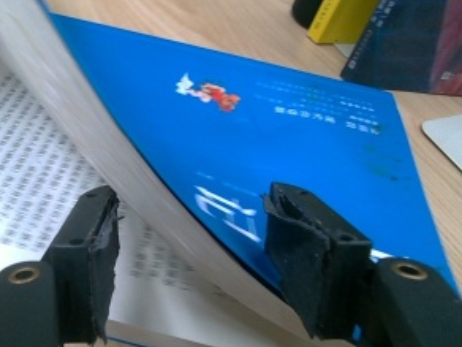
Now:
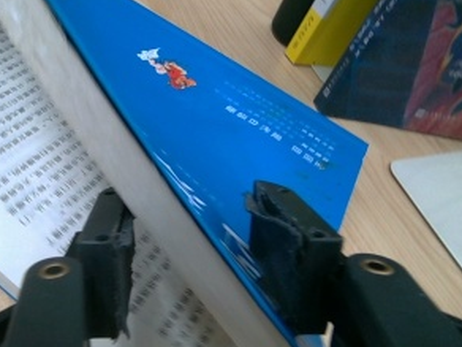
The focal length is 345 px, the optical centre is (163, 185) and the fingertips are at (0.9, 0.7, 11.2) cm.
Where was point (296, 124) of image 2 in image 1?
[334, 99]
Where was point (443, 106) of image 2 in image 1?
out of view
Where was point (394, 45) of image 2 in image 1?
[415, 11]
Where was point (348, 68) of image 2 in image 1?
[372, 39]
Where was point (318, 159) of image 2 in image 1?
[370, 125]
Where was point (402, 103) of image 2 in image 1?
[427, 68]
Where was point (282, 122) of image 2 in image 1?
[324, 103]
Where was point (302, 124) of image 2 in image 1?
[338, 96]
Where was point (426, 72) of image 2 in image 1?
[448, 34]
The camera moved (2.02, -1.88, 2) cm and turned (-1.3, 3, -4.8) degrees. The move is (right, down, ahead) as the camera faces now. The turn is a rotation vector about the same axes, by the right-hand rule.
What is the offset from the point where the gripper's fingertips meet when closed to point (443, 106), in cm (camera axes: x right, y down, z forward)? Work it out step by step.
Match in image 1: out of view, so can't triangulate
Depth ≈ 24.0 cm
Right of the camera ≈ 19.7 cm
Down from the camera ≈ -5.5 cm
From the fingertips = (right, down, depth) − fingertips = (19.7, -5.5, 24.0) − (0.9, 0.7, 11.2) = (18.8, -6.2, 12.8) cm
Between the fingers? no
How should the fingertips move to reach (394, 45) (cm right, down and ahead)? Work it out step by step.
Match in image 1: (415, 11)
Lens distortion: small
Corrected for the turn = (415, 11) rotated by (1.3, -3, 4.8) degrees = (404, 28)
Disparity in y = 28 − 45 = -17 px
Pixels from centre = 28 − 185 = -157 px
Depth = (focal length × move down − pixels from centre × move ahead) / disparity = (345 × (-1.88) − (-157) × 2) / (-17) = (-648.6 − (-314)) / (-17) = -334.6 / (-17) = 19.7 cm
Right of the camera ≈ 13.3 cm
Down from the camera ≈ -8.1 cm
From the fingertips = (right, down, depth) − fingertips = (13.3, -8.1, 19.7) − (0.9, 0.7, 11.2) = (12.4, -8.8, 8.5) cm
Between the fingers? no
